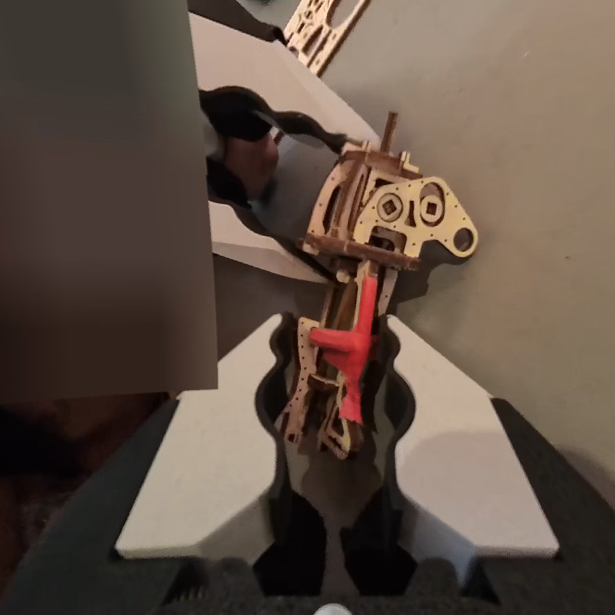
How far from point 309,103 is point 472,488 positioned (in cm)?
14.8

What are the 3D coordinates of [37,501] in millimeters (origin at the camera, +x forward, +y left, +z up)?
(238, 161, -119)

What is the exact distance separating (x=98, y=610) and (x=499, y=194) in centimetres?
16.0

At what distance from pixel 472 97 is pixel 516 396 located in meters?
0.129

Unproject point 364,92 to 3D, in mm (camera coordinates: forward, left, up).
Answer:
(237, -34, 117)

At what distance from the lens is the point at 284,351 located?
127mm

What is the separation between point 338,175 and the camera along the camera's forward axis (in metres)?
0.151

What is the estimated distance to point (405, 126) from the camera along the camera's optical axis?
20.1 cm

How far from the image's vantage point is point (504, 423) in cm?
8.0

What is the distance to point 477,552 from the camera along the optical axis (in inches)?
2.17

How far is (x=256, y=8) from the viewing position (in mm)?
432

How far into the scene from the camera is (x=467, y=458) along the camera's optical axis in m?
0.072

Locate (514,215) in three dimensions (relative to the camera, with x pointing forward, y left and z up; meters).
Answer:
(0.138, -0.074, 0.031)

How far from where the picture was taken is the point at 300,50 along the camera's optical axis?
0.310m

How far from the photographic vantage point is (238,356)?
110 mm
